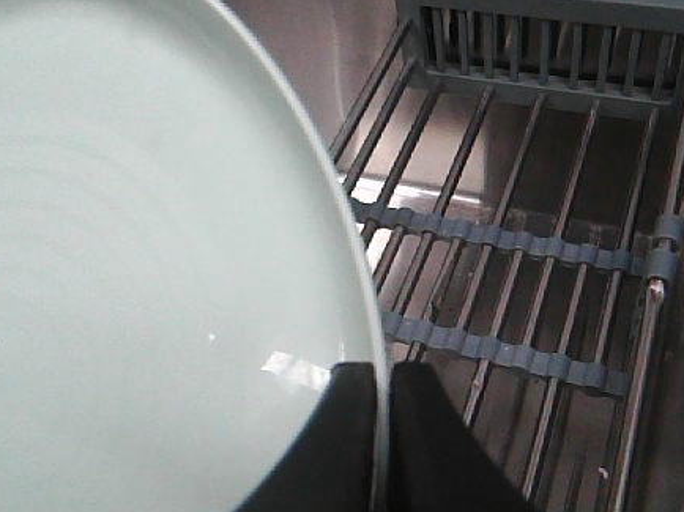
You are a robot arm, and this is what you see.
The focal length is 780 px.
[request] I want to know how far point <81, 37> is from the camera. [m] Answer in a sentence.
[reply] Along the camera's viewing axis, point <81, 37> is 0.173 m out.
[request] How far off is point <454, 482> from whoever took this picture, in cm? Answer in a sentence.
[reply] Point <454, 482> is at a depth of 8.2 cm.
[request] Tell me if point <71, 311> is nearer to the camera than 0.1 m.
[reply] Nope.
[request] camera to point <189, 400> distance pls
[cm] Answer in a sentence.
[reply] Point <189, 400> is at a depth of 15.2 cm.
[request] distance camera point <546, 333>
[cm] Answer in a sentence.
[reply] The depth of point <546, 333> is 40.1 cm.
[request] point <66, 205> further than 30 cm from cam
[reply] Nope.
